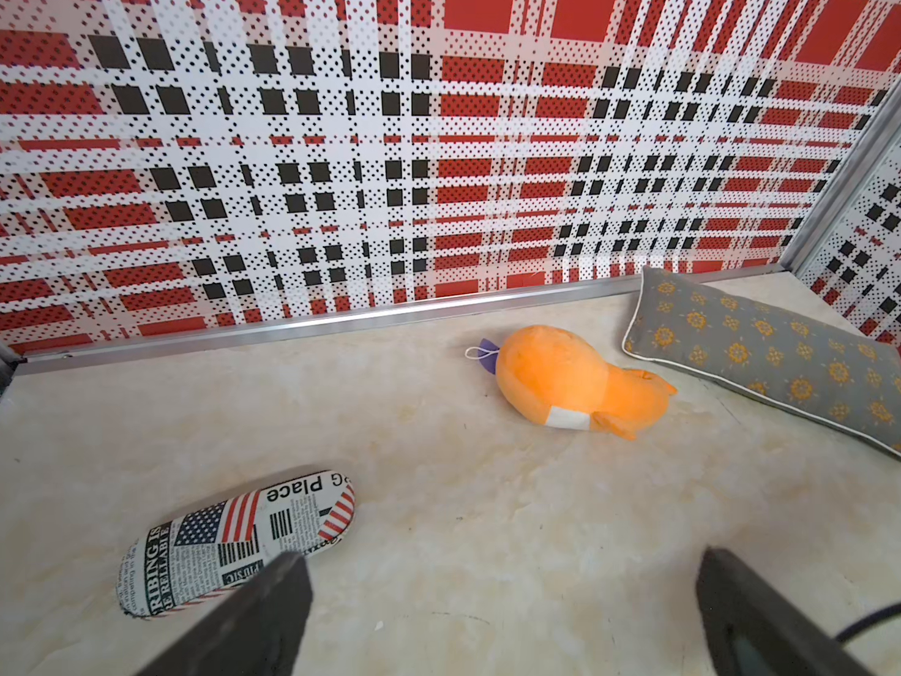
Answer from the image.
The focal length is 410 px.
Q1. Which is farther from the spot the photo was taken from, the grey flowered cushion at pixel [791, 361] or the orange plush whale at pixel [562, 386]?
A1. grey flowered cushion

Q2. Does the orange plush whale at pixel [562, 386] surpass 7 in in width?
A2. no

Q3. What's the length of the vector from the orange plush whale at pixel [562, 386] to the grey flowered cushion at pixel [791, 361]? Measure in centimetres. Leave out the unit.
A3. 32.5

